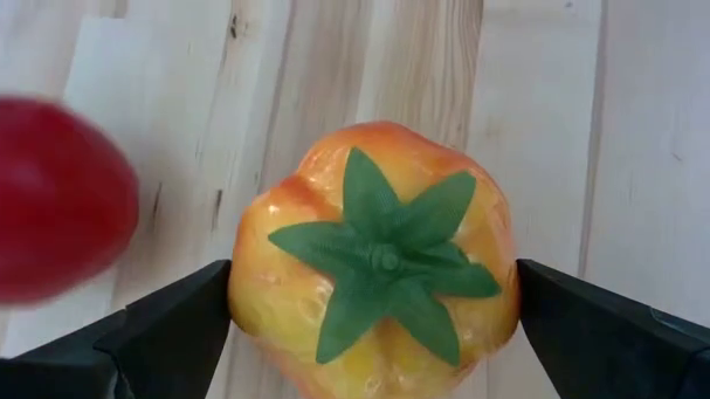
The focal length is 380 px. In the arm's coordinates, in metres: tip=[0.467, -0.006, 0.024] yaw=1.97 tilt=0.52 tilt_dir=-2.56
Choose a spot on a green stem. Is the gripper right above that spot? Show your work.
Green stem: at (370, 269)
Where the gripper would land: (374, 280)
Gap right in the picture ≈ 0.000 m
Gap up in the picture ≈ 0.003 m
Picture right, in the arm's axes = (cos(yaw), sin(yaw)) = (cos(1.97), sin(1.97)) = (-0.389, 0.921)
Picture up, in the arm's axes = (-sin(yaw), cos(yaw)) = (-0.921, -0.389)
Move = gap right · picture right + gap up · picture up = 0.000 · (-0.389, 0.921) + 0.003 · (-0.921, -0.389) = (-0.003, -0.001) m
Goal = tip + move = (0.467, -0.006) + (-0.003, -0.001) = (0.464, -0.007) m
Length of the move = √((-0.003)² + (-0.001)²) = 0.003 m
Lined up (within 0.02 m)? 0.003 < 0.02, so yes
